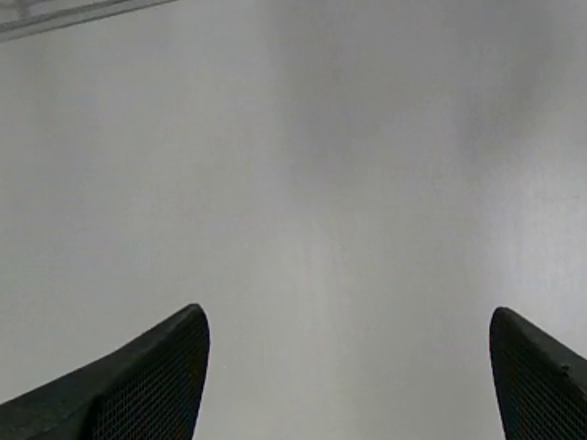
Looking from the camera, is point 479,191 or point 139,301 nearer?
point 479,191

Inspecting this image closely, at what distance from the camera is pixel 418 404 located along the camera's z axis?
13.23 inches

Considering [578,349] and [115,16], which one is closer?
[578,349]

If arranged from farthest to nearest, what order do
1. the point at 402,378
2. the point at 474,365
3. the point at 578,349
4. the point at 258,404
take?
the point at 258,404 > the point at 402,378 > the point at 474,365 > the point at 578,349

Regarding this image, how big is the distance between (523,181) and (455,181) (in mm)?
32

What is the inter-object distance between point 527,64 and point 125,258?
0.266 metres

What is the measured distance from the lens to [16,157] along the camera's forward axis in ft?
1.392

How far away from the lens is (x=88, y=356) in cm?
45.0

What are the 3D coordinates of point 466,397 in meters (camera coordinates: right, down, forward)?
(0.091, 0.094, 0.321)

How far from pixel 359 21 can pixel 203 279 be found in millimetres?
176

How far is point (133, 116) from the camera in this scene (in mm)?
369

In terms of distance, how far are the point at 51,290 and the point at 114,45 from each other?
181mm

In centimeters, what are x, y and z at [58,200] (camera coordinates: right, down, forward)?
(-14.9, -1.2, 41.8)

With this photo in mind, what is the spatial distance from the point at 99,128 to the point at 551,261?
0.869 ft

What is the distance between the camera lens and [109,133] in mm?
381

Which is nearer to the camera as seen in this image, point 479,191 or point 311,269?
point 479,191

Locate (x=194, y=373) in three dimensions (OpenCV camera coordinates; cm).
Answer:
(-2.1, 3.3, 13.6)

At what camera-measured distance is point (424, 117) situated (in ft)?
0.949

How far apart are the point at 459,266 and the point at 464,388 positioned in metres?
0.068

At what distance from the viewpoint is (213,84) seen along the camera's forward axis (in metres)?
0.338

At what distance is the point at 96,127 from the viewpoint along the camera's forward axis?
0.385 meters

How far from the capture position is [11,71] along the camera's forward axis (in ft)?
1.322

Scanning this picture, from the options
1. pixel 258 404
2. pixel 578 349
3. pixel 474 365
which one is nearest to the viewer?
pixel 578 349
